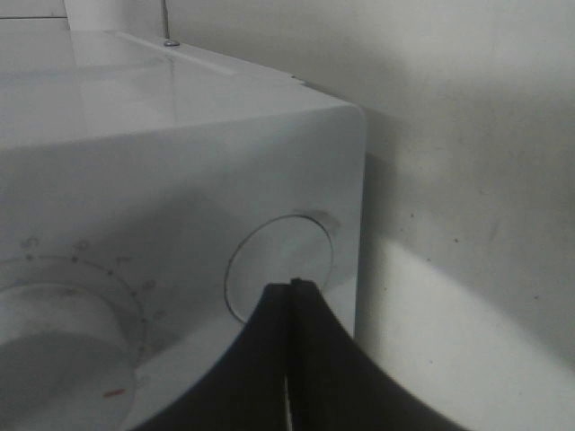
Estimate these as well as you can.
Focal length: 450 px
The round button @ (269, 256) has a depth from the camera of 122 mm.
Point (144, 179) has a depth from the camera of 99 mm.
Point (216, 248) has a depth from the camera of 113 mm.
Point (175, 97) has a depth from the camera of 128 mm.
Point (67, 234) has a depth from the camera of 95 mm.
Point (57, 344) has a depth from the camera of 85 mm.
